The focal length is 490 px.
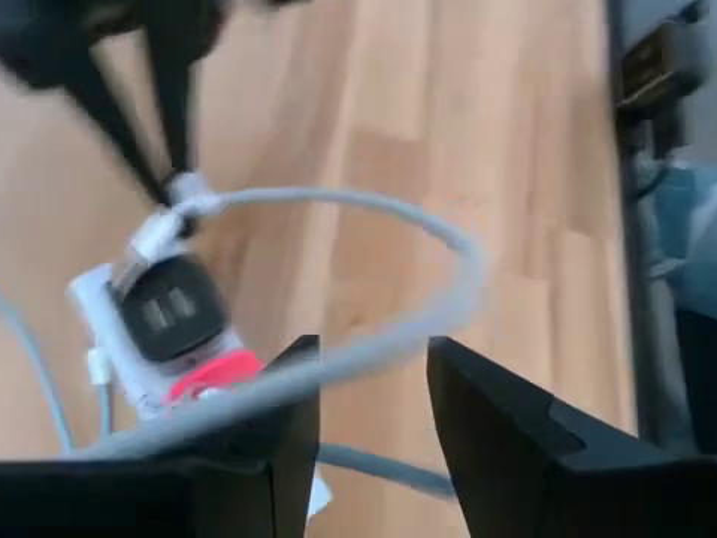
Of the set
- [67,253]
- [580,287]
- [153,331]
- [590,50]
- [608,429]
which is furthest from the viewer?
[590,50]

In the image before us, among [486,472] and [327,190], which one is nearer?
[486,472]

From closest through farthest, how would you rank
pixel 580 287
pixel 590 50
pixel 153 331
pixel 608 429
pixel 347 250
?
pixel 608 429
pixel 153 331
pixel 347 250
pixel 580 287
pixel 590 50

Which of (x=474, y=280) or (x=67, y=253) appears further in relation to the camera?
(x=474, y=280)

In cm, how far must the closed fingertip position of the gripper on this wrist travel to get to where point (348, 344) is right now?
15.3

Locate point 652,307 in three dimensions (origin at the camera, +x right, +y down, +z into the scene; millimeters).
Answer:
(192, 25, 326)

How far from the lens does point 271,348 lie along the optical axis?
9.78 inches

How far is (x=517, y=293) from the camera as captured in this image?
0.987 feet

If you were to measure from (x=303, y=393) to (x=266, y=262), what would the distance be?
0.619 feet

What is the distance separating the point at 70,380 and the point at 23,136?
13.1 centimetres

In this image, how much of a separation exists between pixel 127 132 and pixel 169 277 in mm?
54

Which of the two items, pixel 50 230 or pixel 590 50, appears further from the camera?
pixel 590 50

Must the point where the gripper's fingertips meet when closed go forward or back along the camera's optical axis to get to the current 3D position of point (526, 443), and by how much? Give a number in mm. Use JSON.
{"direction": "back", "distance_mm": 45}

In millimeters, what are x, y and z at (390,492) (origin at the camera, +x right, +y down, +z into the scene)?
(16, 113, 245)

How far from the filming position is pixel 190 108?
0.172 m

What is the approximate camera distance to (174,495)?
34 mm

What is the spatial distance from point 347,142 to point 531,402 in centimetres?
24.6

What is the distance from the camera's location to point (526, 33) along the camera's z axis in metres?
0.362

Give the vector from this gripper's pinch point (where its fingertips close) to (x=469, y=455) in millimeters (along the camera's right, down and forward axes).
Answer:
(15, 11, -27)

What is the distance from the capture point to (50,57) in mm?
145

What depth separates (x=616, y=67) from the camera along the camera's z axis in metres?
0.362

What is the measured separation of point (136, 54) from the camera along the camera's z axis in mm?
276

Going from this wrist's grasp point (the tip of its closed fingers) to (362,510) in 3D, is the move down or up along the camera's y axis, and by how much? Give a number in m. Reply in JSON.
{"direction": "down", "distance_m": 0.099}

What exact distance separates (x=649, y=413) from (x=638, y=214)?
0.133 metres

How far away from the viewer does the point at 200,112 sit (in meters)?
0.276

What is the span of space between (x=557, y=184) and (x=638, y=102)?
77mm

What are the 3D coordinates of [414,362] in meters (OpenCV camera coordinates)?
(0.030, 0.052, 0.269)
